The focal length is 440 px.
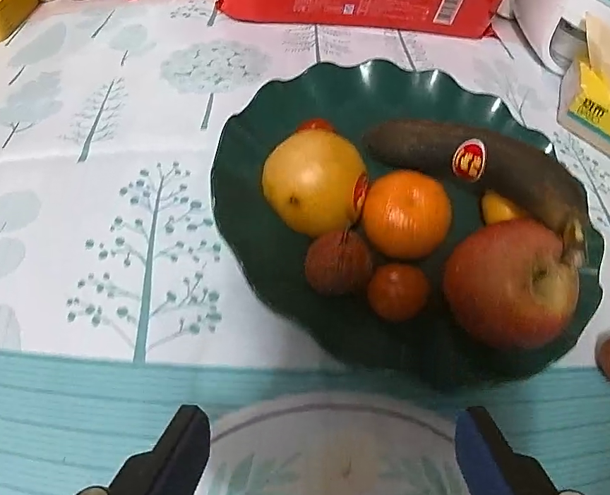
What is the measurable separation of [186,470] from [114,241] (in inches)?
6.50

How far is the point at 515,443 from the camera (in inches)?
7.20

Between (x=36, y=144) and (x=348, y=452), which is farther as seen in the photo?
(x=36, y=144)

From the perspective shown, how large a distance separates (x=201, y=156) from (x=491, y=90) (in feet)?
0.864

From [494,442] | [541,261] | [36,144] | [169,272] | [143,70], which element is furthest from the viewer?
[143,70]

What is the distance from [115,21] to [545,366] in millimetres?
465

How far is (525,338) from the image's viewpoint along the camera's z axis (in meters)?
0.169

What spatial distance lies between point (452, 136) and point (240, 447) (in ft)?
0.633

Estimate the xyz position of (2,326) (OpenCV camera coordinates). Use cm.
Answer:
(-16.4, 3.7, 19.0)

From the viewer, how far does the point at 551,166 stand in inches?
7.66

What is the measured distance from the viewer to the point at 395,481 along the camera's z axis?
0.170 meters

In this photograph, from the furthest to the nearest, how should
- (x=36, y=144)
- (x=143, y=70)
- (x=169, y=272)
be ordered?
(x=143, y=70) > (x=36, y=144) > (x=169, y=272)

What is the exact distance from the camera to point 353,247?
0.200 m

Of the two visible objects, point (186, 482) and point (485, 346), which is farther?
point (485, 346)

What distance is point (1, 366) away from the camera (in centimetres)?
17.9

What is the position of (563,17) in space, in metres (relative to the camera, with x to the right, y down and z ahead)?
(0.254, -0.245, 0.340)

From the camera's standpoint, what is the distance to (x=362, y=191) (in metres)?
0.211

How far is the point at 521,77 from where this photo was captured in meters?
0.382

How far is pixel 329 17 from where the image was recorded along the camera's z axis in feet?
1.224

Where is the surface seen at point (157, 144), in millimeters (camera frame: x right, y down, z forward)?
(-97, -69, 270)

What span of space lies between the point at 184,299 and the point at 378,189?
11.1 cm

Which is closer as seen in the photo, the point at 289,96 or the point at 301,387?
the point at 301,387

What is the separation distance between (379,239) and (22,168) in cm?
24.2
